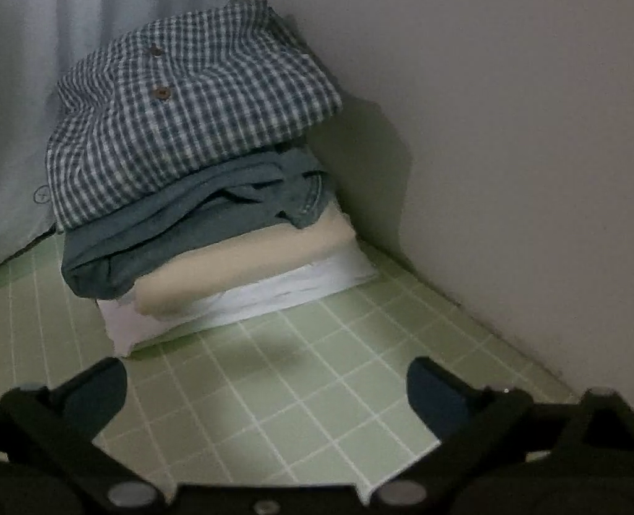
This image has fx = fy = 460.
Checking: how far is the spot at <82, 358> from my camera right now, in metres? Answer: 0.427 m or so.
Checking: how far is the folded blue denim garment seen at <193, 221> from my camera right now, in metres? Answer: 0.360 m or so.
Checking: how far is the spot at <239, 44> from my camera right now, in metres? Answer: 0.417 m or so.
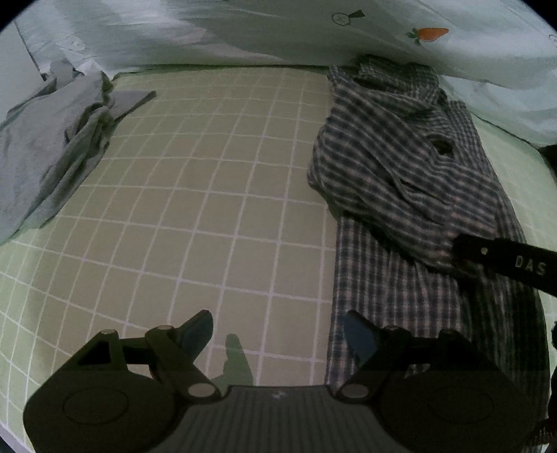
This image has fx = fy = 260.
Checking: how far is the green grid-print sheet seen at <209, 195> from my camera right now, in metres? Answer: 0.245 m or so.
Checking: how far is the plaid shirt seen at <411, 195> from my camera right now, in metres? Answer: 0.190 m or so.
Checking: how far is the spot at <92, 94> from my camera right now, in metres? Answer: 0.313 m or so.
